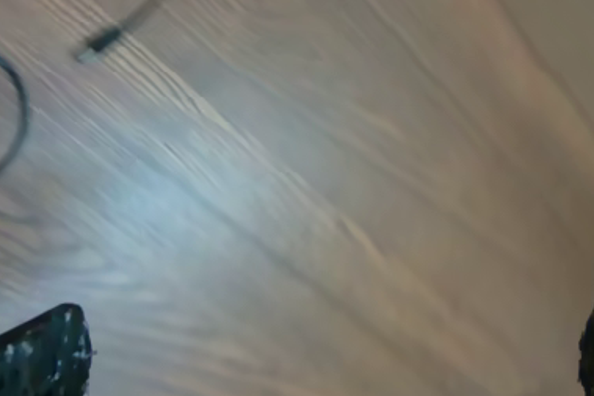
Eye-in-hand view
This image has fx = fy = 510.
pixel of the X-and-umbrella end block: no X-and-umbrella end block in this image
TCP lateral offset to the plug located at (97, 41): left 8.0 inches
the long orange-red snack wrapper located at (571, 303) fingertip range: not in the image
